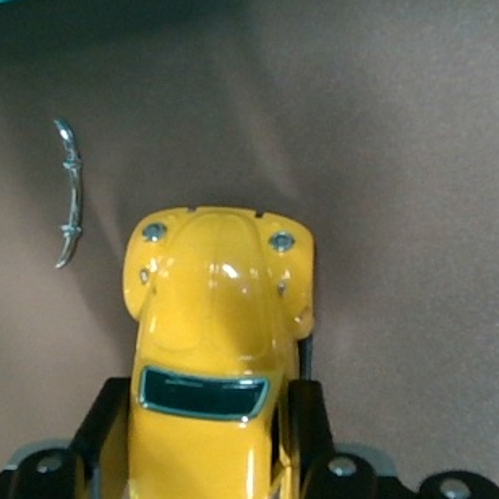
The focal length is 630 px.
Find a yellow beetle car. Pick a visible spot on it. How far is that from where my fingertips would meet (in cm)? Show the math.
Where the fingertips would meet: at (212, 438), depth ~ 16.4 cm
Yellow beetle car: at (219, 279), depth ~ 14.8 cm
Forward = object depth - fingertip depth = 14.8 - 16.4 = -1.6 cm
Right of the fingertips ~ 0.3 cm
Down from the fingertips ~ -4.4 cm
Total distance = sqrt(forward**2 + right**2 + down**2) = sqrt((-1.6)**2 + 0.3**2 + (-4.4)**2) = 4.7 cm
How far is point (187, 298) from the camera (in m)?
0.15
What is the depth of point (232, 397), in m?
0.14
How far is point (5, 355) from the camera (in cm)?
19.5
